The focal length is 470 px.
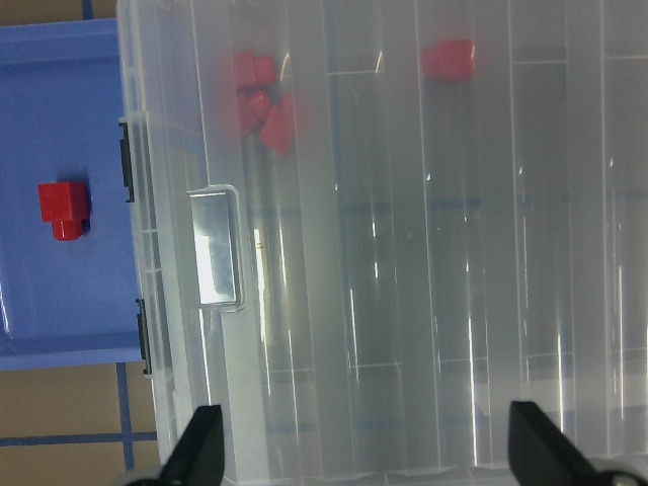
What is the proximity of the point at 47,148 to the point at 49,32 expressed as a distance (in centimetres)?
10.8

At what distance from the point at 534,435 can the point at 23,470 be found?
0.57 meters

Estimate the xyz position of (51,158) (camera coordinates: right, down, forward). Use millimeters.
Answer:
(-281, -83, 471)

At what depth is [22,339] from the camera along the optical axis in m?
0.49

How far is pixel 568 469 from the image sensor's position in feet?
0.34

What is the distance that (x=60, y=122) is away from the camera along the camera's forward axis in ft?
1.53

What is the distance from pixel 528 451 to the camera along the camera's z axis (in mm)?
126

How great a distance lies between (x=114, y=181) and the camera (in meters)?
0.47

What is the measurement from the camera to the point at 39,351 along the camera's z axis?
18.63 inches

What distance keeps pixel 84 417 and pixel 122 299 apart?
0.436 feet

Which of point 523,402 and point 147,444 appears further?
point 147,444

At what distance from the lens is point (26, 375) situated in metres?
0.49

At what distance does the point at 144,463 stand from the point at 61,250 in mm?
241

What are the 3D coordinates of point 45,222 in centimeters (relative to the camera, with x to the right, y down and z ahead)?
(-27.9, -1.9, 45.9)

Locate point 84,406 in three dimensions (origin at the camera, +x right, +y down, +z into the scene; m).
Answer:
(-0.260, 0.173, 0.496)

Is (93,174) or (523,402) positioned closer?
(523,402)

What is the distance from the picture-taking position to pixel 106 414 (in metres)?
0.50

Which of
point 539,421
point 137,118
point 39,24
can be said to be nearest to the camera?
point 539,421

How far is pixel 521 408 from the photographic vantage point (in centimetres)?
13.4

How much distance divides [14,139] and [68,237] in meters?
0.11

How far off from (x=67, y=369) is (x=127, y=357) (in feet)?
0.25

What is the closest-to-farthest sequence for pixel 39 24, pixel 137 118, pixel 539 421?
pixel 539 421 < pixel 137 118 < pixel 39 24
